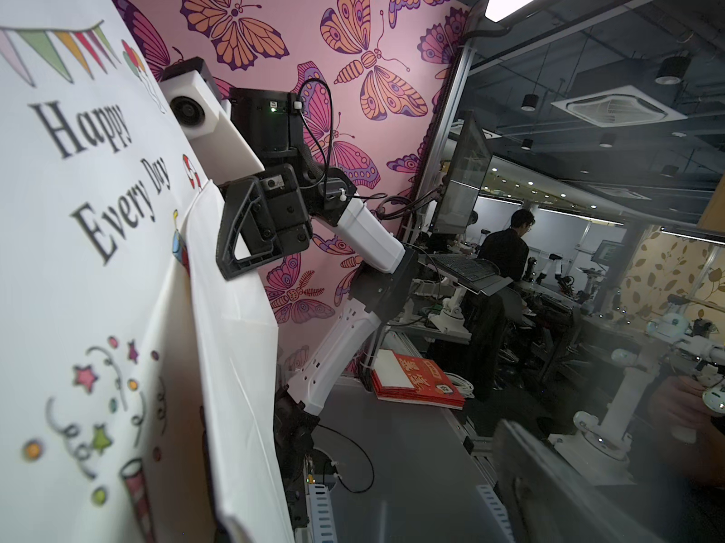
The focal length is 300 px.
**Question:** Find which of the bag near (45, 235) and pixel (312, 186) lies farther from the camera. Use a full sentence.
**Answer:** In terms of distance to the camera, between the bag near (45, 235) and pixel (312, 186) the larger belongs to pixel (312, 186).

**Question:** For pixel (433, 30) and pixel (229, 149), whose distance to the camera is larger? Use a full sentence.
**Answer:** For pixel (433, 30) versus pixel (229, 149), the deeper object is pixel (433, 30).

**Question:** please estimate depth for pixel (420, 447)
Use a full sentence.
**Answer:** From where the picture was taken, pixel (420, 447) is about 0.712 m away.

**Question:** For this image, determine the depth of pixel (254, 257). Use a full sentence.
**Answer:** From where the picture was taken, pixel (254, 257) is about 0.217 m away.

**Question:** Estimate how far from the lens pixel (653, 342) is. Use a full sentence.
**Answer:** The distance between the lens and pixel (653, 342) is 0.726 m.

**Question:** what is distance of pixel (609, 443) to the camera
Use a full sentence.
**Answer:** The depth of pixel (609, 443) is 0.740 m.

